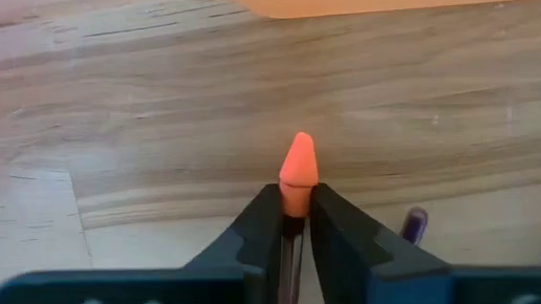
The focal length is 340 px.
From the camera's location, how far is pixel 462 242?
10.8 centimetres

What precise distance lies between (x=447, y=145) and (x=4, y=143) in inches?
5.53

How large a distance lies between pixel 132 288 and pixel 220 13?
0.277 feet

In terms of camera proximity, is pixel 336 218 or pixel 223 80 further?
pixel 223 80

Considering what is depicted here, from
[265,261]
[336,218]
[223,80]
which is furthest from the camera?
[223,80]

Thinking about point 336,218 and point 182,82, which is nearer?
point 336,218

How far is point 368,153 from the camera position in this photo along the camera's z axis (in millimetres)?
104

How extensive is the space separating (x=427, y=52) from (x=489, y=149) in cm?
3.5

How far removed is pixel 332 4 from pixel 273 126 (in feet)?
0.130

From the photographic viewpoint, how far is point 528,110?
10.0cm

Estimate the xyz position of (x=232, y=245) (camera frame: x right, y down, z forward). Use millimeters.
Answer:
(-7, 18, 67)

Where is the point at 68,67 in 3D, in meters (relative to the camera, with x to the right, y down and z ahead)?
(-0.063, -0.026, 0.104)

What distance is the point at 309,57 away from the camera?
10.0 cm

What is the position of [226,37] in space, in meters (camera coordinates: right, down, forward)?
(-0.013, -0.034, 0.100)

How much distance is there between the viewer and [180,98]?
0.104 metres

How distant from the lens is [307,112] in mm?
103

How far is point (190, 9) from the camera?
0.099 meters

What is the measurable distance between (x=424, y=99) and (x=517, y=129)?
0.096 ft

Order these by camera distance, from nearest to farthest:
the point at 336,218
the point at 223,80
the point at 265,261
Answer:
1. the point at 265,261
2. the point at 336,218
3. the point at 223,80

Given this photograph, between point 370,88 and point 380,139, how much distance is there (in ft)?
0.052

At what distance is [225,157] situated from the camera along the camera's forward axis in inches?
4.20

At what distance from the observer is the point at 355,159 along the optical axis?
105 millimetres

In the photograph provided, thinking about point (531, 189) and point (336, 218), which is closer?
point (336, 218)
